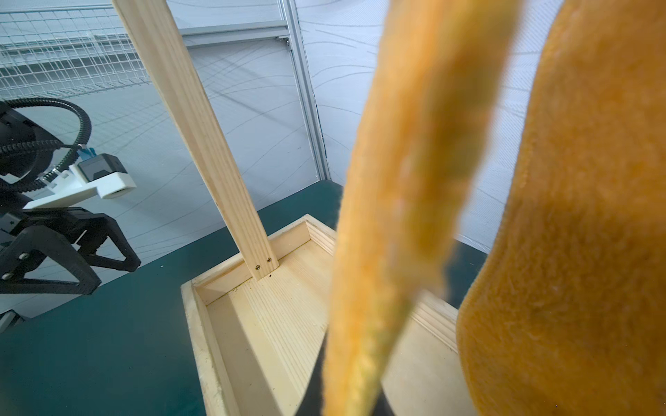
Q: Could you work out the distance between the surface at (183, 17) and the surface at (163, 250)?
A: 48.9 cm
Q: Give me the depth of the surface at (163, 250).
A: 57.2 cm
Q: Checking: how far is the surface at (67, 95) from my camera right now?
A: 42.2 cm
